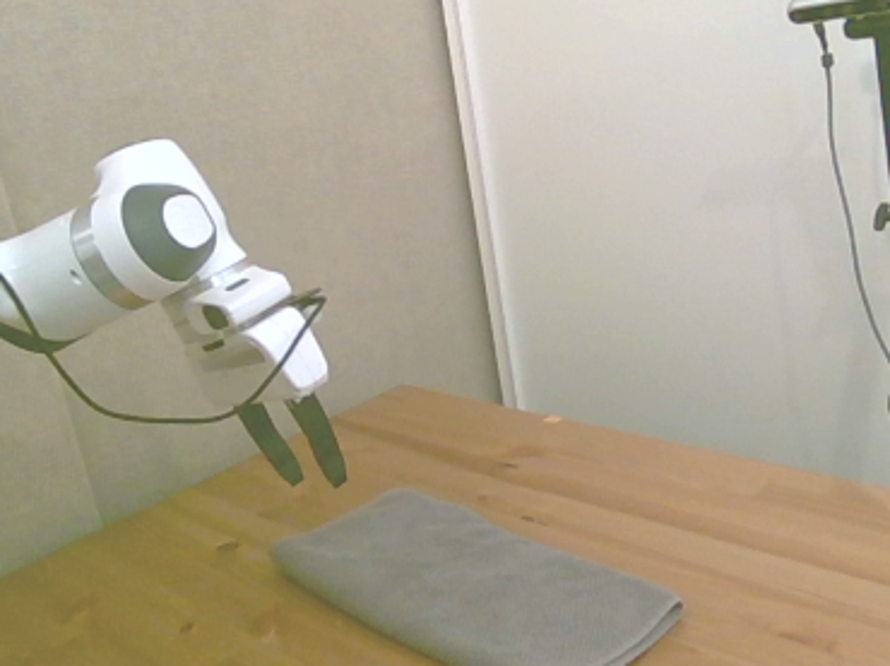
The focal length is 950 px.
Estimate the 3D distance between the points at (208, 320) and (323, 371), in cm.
10.8
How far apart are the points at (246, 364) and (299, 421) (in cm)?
7.0
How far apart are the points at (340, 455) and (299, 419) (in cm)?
5.4
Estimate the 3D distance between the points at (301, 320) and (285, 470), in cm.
19.4
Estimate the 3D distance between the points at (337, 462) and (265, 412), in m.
0.106
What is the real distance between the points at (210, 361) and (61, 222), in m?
0.213
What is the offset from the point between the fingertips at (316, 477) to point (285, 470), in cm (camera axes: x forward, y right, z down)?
2.2, -3.6, -0.3
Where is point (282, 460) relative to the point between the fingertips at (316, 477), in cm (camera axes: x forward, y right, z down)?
2.2, -3.8, -1.2
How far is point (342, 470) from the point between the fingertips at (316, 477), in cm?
4.9
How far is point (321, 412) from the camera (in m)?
0.862
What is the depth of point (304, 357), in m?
0.814
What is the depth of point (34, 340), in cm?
76.1
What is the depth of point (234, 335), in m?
0.819
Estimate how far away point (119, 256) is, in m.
0.725
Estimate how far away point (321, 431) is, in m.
0.862
